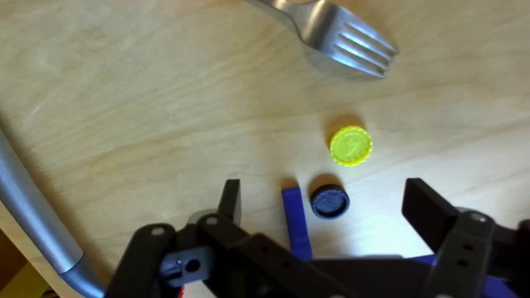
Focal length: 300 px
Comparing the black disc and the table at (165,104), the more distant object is the black disc.
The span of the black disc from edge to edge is 3.0 centimeters.
